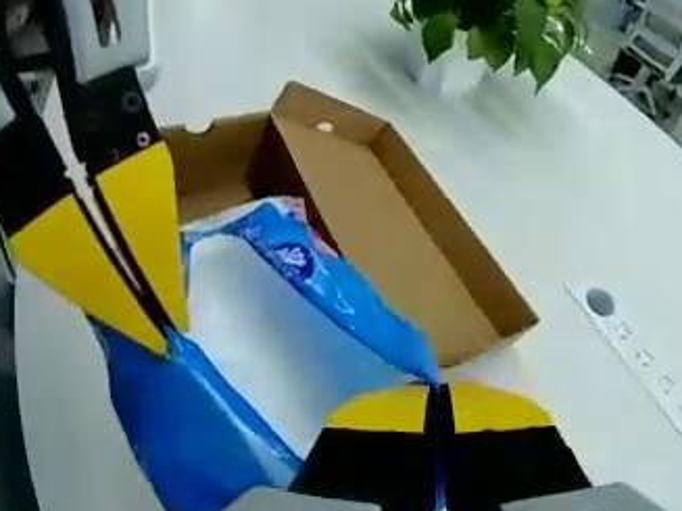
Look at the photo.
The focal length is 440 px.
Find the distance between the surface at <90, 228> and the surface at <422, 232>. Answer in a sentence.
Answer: Between the surface at <90, 228> and the surface at <422, 232>, the distance is 39 cm.
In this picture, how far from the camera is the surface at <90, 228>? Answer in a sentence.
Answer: The surface at <90, 228> has a depth from the camera of 9 cm.
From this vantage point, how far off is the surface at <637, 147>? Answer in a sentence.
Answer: The distance from the camera to the surface at <637, 147> is 70 cm.
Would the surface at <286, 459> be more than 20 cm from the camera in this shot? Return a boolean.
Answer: false
